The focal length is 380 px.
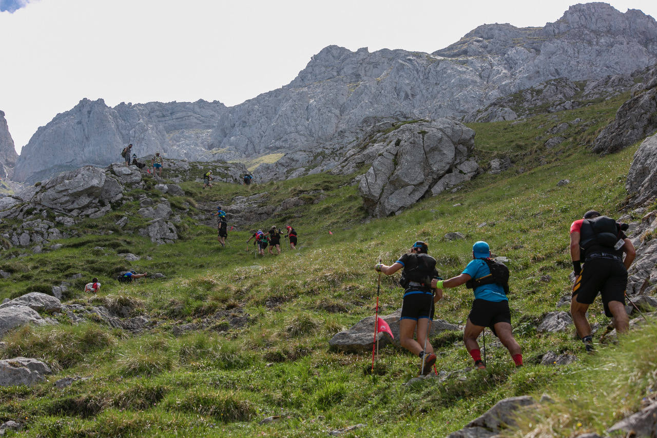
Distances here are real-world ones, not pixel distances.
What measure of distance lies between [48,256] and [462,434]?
29.7 metres

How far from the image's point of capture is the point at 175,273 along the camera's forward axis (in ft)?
80.1

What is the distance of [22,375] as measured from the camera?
9.63 meters

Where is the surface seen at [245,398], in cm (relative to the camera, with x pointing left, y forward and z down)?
(189, 857, 408)

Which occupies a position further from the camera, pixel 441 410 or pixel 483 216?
pixel 483 216

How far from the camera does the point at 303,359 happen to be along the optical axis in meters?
10.9

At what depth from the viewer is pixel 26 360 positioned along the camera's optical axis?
10312mm

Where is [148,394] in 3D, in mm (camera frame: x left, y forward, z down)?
(4108, 8594, 3997)

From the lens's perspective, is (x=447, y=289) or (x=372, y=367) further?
(x=447, y=289)

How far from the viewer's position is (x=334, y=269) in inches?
727

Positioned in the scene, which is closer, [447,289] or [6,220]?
[447,289]

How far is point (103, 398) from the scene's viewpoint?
8.48 m

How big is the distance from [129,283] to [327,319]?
48.6ft

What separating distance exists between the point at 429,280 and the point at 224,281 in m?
13.8

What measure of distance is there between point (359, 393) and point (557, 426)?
5.26 metres

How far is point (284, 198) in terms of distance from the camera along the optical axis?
143ft

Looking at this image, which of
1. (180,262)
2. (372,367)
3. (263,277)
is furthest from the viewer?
(180,262)

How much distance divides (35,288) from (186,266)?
859 centimetres

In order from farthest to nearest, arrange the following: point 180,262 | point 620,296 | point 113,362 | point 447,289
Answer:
point 180,262 > point 447,289 > point 113,362 > point 620,296

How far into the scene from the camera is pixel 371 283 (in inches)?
648

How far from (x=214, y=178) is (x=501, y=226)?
47334mm

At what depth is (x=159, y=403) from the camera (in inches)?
328

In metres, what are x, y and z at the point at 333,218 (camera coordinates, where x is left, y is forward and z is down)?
(-0.51, 35.47, -0.05)
